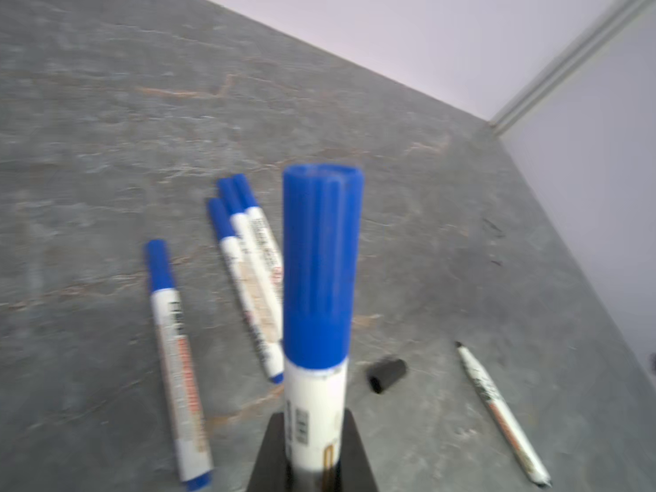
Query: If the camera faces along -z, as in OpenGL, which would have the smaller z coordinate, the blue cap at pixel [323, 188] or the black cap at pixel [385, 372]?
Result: the black cap
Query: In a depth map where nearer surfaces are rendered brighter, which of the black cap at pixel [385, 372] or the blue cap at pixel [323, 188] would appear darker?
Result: the black cap
